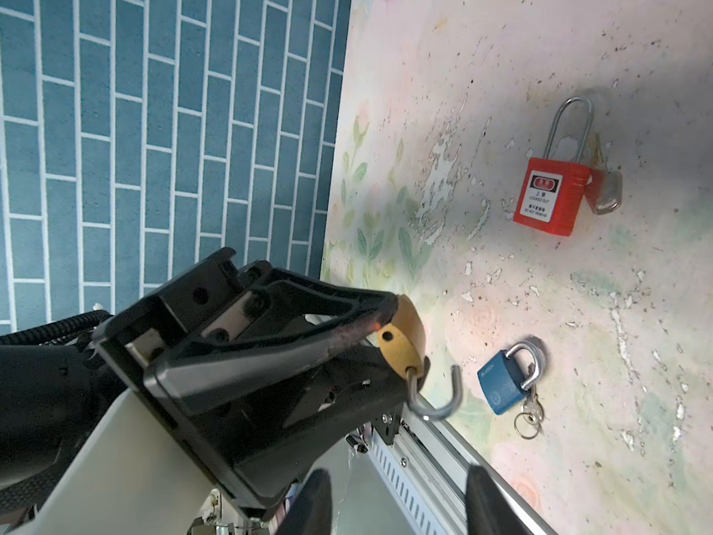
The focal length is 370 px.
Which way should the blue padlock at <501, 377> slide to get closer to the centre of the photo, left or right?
Left.
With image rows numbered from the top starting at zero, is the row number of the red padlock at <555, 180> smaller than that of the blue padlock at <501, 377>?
Yes.
